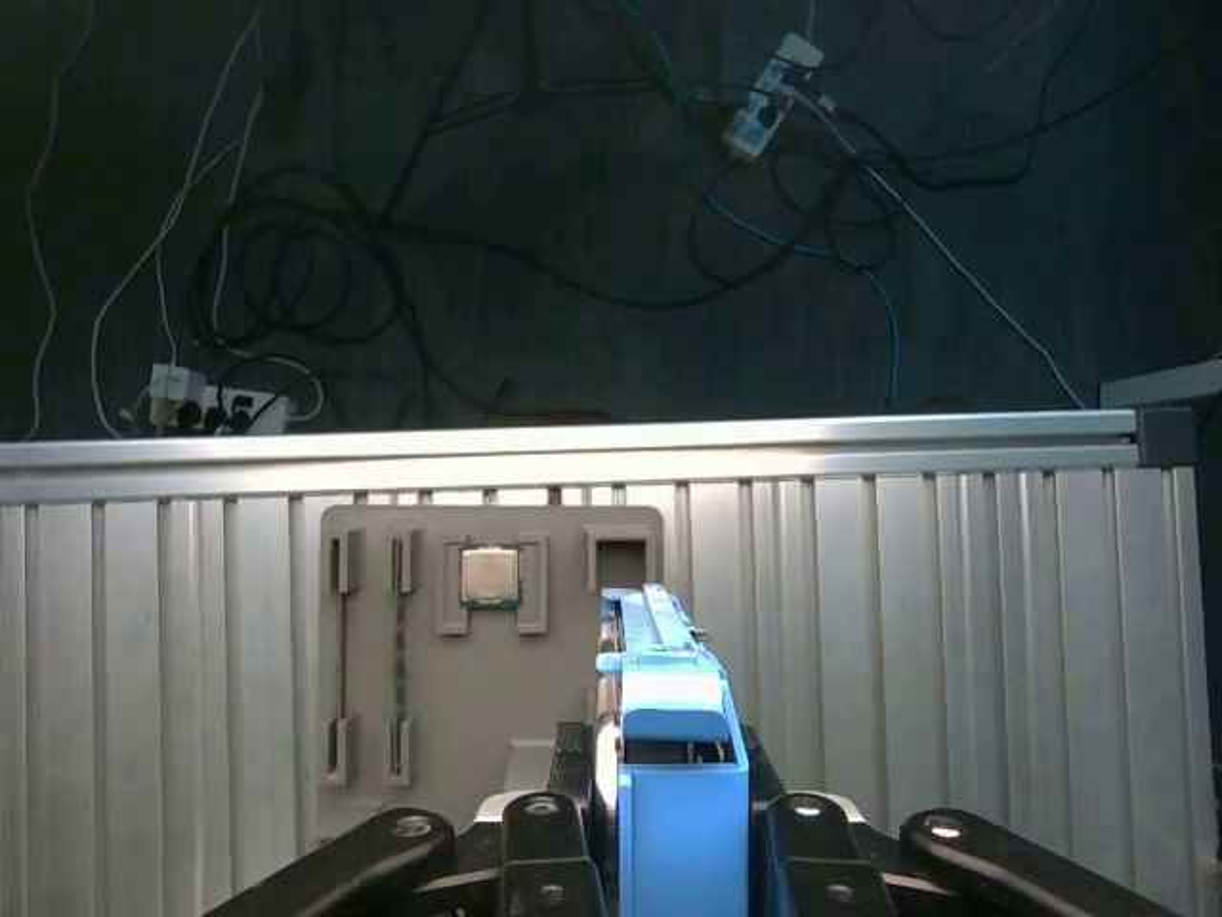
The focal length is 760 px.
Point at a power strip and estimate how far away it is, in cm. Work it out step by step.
Pixel: (757, 123)
Opposite edges: (734, 157), (807, 43)
Size in pixels = sqrt((807 - 734)**2 + (157 - 43)**2) = 135 px
Actual size ~ 23.6 cm
Distance from the camera = focal length * actual size / size in pixels = 760 * 23.6 / 135 = 132.9 cm
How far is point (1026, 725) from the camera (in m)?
0.469
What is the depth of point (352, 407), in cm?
126.4
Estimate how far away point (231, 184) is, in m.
1.267
